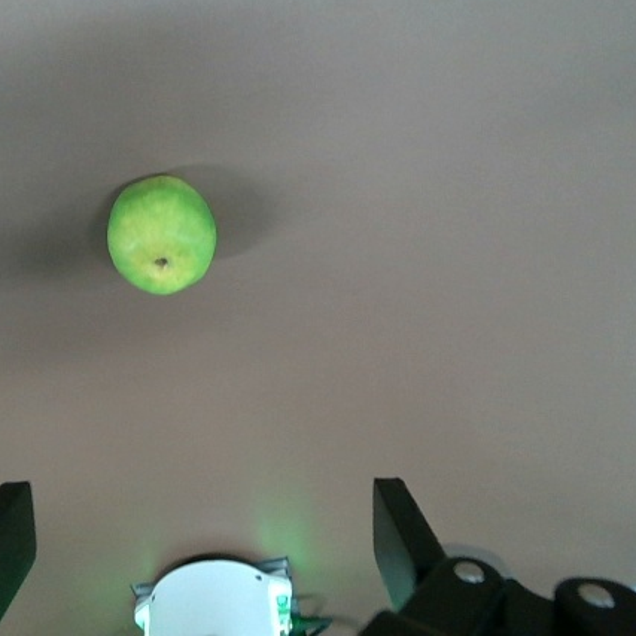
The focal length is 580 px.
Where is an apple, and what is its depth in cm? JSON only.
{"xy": [160, 233], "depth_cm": 38.5}
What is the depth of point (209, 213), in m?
0.420
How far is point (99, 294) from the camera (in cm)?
47.7
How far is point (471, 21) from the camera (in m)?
0.391
